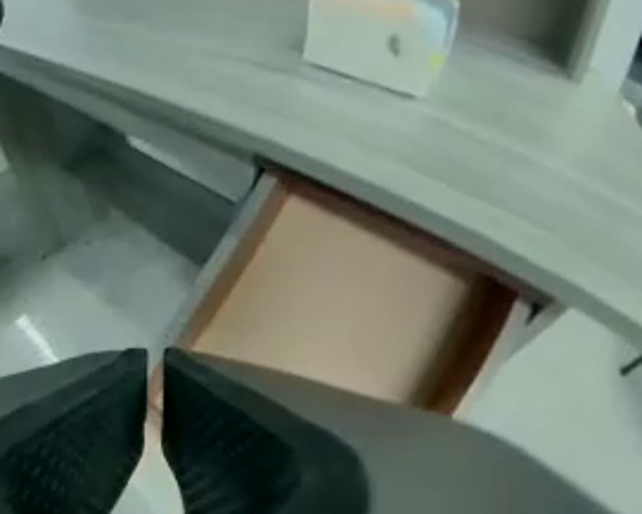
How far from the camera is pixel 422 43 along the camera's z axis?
207 mm

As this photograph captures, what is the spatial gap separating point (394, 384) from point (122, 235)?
0.88 meters

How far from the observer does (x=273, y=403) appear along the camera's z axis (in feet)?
0.28

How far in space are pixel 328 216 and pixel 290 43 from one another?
14.5 cm

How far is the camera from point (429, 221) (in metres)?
0.16

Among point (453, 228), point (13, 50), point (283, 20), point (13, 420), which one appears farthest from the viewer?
point (283, 20)

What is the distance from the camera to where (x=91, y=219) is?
0.86 m

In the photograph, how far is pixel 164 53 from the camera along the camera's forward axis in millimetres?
223

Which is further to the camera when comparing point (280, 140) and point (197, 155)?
point (197, 155)

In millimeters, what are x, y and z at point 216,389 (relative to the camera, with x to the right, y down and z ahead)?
(-24, 35, 90)

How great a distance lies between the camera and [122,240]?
0.90m

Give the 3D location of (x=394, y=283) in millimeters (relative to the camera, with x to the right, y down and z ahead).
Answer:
(54, 20, 290)

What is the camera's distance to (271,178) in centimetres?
24.8

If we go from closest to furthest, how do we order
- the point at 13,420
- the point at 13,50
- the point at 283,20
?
the point at 13,420 → the point at 13,50 → the point at 283,20

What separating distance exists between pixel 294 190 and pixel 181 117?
0.435ft

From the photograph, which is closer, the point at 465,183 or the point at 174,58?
the point at 465,183

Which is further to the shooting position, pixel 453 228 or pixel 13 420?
pixel 453 228

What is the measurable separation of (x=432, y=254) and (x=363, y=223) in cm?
5.6

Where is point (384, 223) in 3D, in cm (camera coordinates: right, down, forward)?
(4.9, -2.5, 29.6)

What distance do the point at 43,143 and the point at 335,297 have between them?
0.76 m

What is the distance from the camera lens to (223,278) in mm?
256

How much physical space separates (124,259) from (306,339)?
77.0cm

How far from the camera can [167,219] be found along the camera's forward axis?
0.78 m
